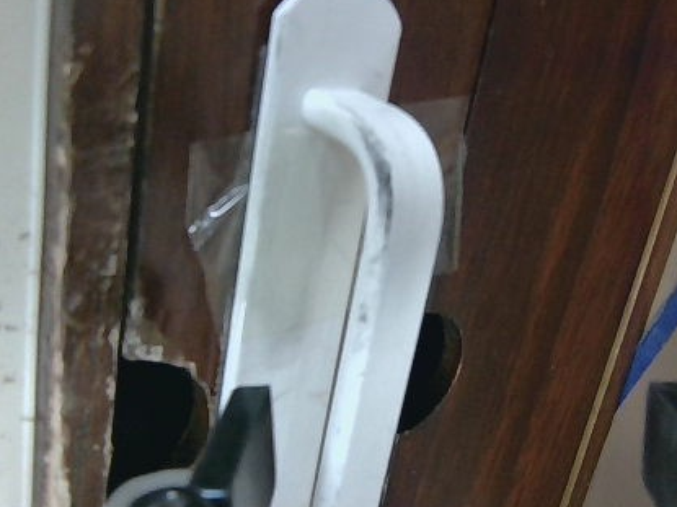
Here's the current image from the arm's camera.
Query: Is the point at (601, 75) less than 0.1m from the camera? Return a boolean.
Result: false
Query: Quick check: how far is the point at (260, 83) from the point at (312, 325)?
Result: about 0.054m
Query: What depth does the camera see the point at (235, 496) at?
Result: about 0.120m
